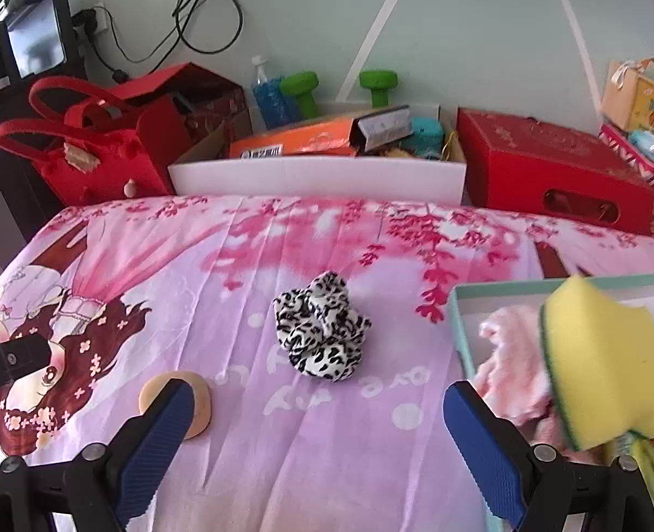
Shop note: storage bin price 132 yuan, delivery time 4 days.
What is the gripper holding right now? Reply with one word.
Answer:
Nothing
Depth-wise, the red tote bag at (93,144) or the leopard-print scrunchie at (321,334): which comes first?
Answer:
The leopard-print scrunchie
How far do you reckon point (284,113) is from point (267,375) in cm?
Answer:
About 54.5 cm
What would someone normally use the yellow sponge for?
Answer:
It is normally used for scrubbing and washing dishes or surfaces.
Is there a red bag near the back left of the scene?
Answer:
Yes, a red bag with handles sits at the back left.
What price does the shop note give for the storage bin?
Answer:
132 yuan
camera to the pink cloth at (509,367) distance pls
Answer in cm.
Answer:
About 14.4 cm
